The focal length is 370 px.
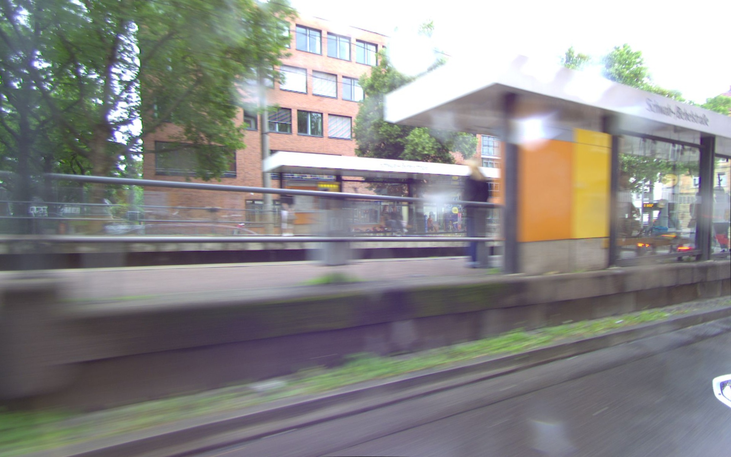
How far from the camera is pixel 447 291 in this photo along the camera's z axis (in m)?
4.18

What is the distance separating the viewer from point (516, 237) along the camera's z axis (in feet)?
16.5

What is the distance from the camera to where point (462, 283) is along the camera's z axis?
4.60 meters

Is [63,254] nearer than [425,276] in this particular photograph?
Yes

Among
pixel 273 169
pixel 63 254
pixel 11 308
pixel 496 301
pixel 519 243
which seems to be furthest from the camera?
pixel 273 169

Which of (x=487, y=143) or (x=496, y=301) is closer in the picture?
(x=496, y=301)

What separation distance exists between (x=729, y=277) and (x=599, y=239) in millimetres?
5404

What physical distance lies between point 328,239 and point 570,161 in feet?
12.7

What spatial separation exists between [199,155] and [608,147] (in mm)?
21172

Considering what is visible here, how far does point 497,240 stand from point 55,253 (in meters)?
4.59

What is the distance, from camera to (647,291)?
664cm

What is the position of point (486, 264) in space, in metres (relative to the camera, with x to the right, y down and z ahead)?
(1.79, 0.48, 5.69)

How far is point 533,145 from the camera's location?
5.08 metres

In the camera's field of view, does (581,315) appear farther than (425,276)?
Yes

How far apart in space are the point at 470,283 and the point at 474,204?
1298 mm

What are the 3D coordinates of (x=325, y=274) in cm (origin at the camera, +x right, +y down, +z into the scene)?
(-43, 42, 378)

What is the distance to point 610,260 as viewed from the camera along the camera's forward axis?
6.17 meters

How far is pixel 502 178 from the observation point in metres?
4.99

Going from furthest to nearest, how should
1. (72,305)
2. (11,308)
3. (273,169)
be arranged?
(273,169)
(72,305)
(11,308)

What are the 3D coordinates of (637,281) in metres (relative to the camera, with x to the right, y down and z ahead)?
(4.55, 0.82, 6.33)

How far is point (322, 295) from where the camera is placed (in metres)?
3.79

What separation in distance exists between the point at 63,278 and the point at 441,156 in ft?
64.7

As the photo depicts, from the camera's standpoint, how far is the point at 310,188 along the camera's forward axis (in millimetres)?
14225
